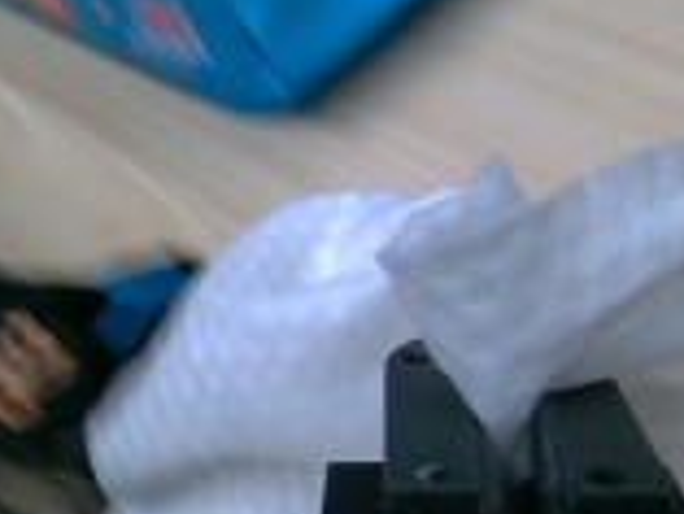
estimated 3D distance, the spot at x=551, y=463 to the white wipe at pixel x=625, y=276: 2.2 centimetres
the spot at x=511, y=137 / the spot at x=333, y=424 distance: 14.5 centimetres
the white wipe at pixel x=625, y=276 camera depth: 9.0 centimetres
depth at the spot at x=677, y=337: 9.4 centimetres
